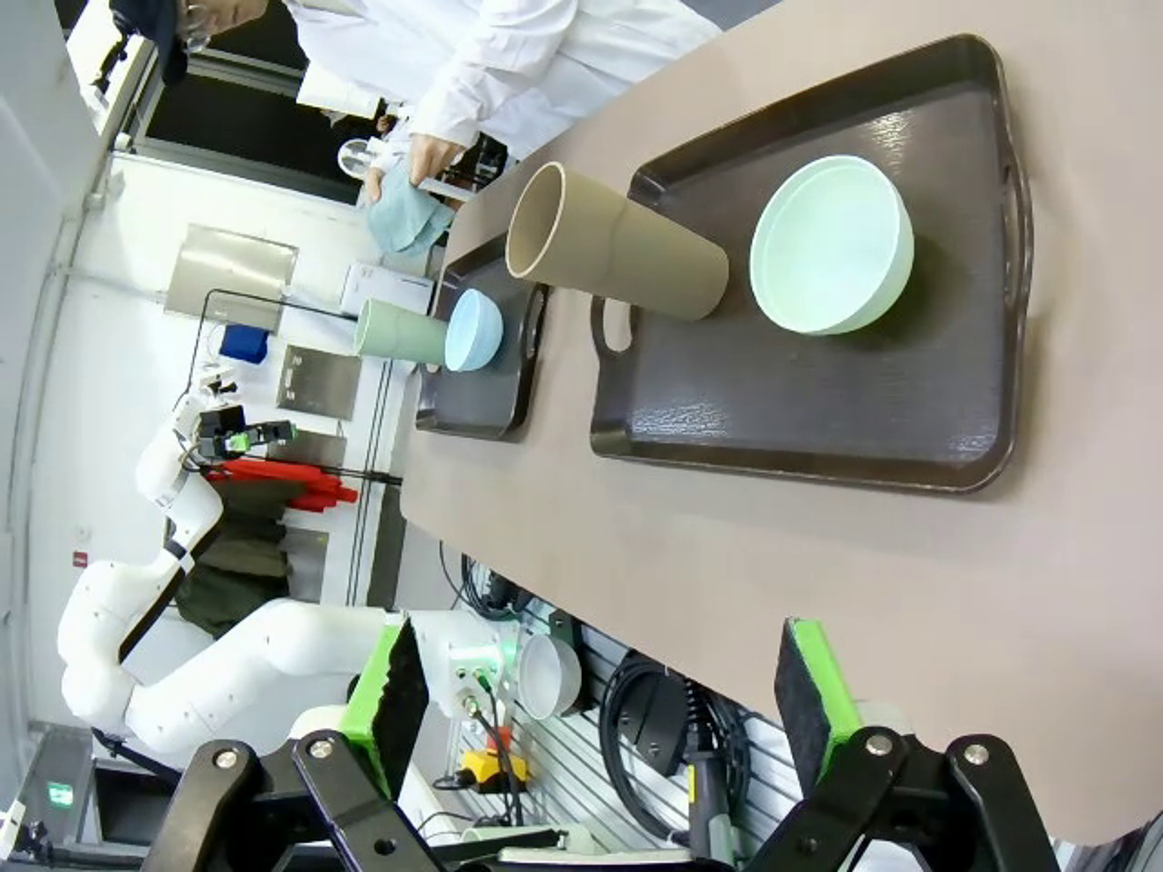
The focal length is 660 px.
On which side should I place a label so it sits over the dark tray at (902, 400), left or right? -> right
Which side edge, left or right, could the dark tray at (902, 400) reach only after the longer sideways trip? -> left
